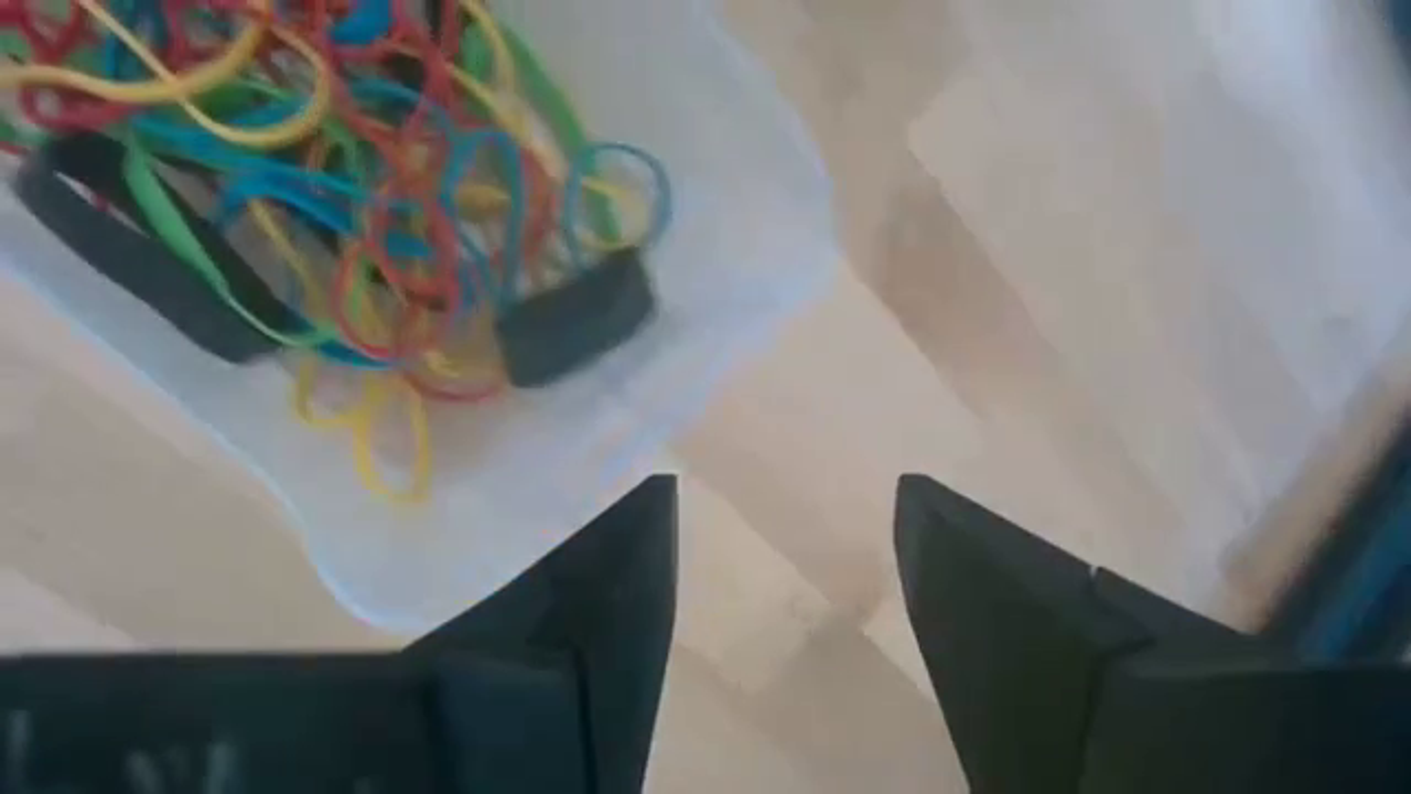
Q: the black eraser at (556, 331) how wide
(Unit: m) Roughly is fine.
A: 0.02 m
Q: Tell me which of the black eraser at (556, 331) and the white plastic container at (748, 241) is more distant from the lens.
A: the white plastic container
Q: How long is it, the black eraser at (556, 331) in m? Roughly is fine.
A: 0.05 m
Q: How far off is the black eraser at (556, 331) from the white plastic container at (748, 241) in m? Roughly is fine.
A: 0.08 m
